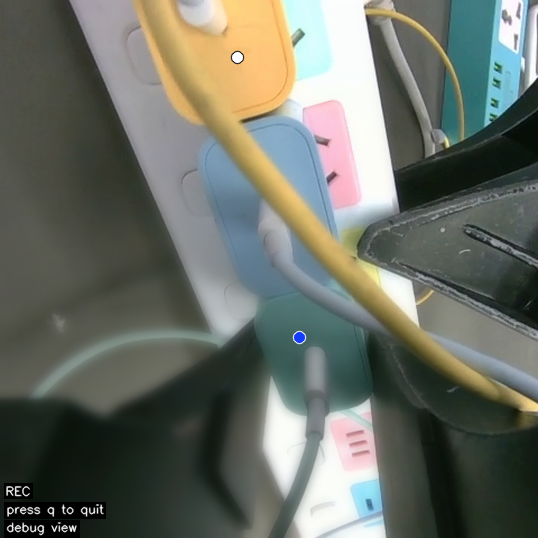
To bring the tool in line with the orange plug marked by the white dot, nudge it left.
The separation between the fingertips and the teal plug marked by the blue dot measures 3.0 centimetres.
